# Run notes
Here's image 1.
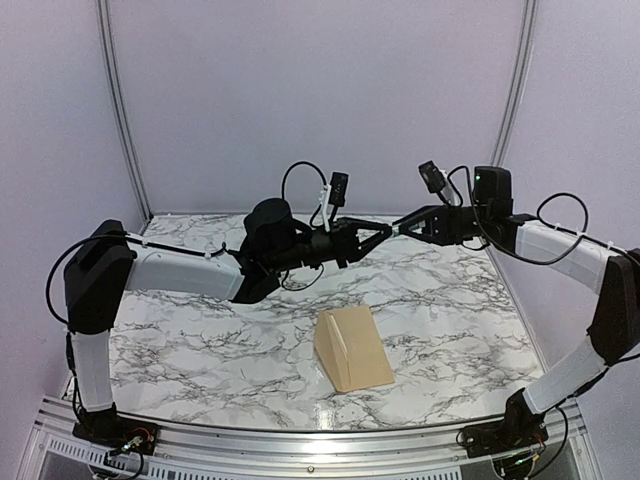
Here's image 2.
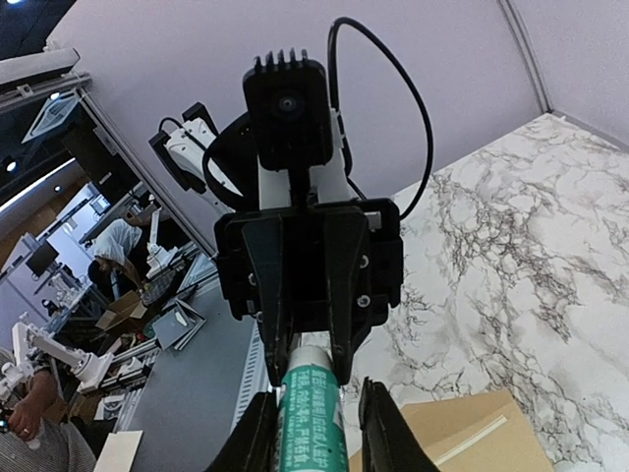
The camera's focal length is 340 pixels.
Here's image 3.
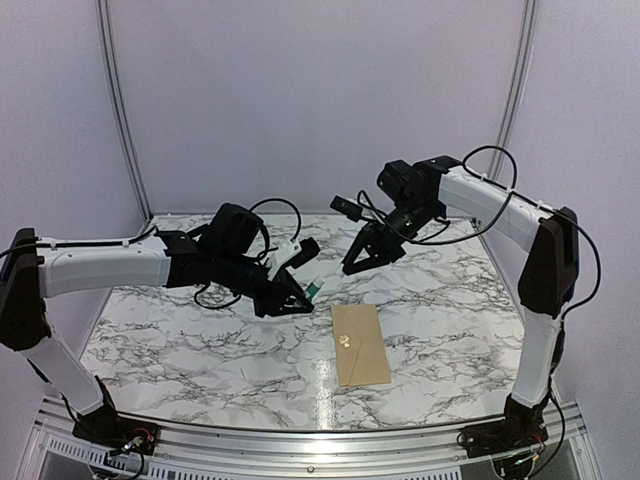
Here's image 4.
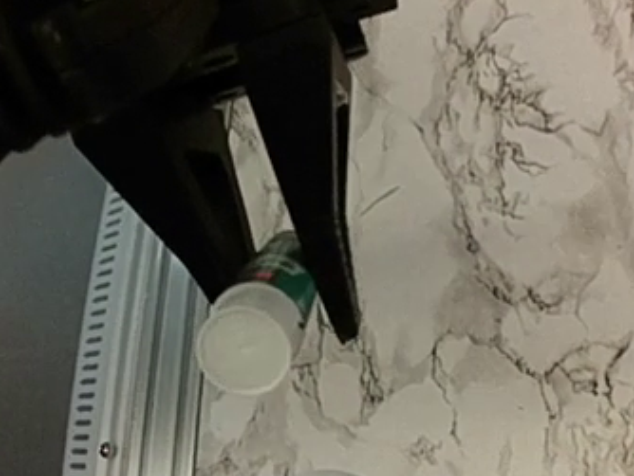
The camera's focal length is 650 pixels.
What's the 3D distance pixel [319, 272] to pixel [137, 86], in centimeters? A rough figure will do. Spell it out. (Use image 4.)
nine centimetres
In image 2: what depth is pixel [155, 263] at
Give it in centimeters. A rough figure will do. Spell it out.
one hundred forty-eight centimetres
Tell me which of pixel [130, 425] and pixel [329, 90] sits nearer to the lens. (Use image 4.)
pixel [329, 90]
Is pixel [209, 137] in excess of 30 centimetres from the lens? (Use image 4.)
no
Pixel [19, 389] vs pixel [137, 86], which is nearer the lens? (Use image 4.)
pixel [137, 86]
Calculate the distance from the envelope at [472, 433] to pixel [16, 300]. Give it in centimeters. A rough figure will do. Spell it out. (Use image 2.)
four hundred sixteen centimetres
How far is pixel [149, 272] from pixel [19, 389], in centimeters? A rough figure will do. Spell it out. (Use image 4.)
sixteen centimetres
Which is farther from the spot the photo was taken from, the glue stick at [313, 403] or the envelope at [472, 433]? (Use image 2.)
the envelope
